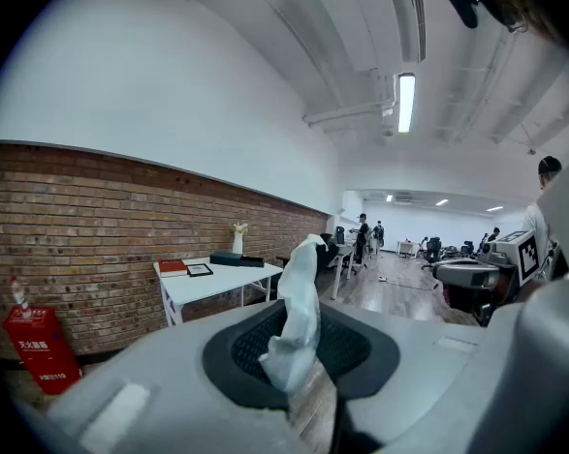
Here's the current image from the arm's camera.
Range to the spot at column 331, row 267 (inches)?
142 in
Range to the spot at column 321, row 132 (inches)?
100 in
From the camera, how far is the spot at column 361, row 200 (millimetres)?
5996 mm
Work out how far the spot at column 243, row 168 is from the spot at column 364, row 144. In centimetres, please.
321 cm
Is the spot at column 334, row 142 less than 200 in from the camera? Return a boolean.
true
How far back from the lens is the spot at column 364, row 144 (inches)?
118 in
